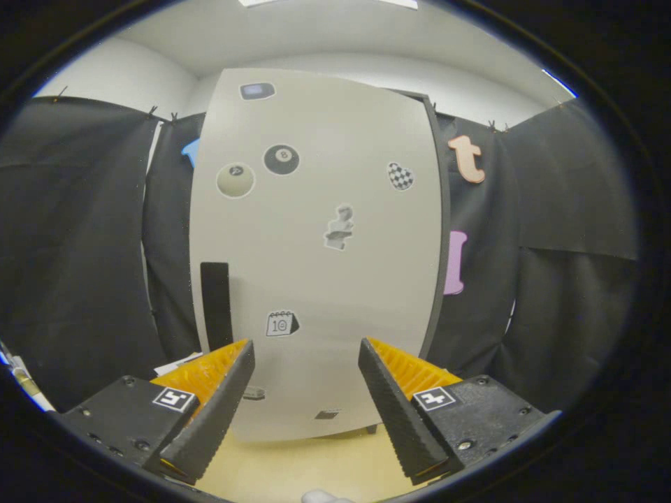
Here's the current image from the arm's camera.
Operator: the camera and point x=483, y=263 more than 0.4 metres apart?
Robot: Yes
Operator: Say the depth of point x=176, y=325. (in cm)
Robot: 83.5
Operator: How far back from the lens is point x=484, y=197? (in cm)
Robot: 87.4
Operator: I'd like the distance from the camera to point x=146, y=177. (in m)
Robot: 0.790
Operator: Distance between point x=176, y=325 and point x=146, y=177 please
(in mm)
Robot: 866
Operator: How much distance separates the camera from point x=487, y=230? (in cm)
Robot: 88.0
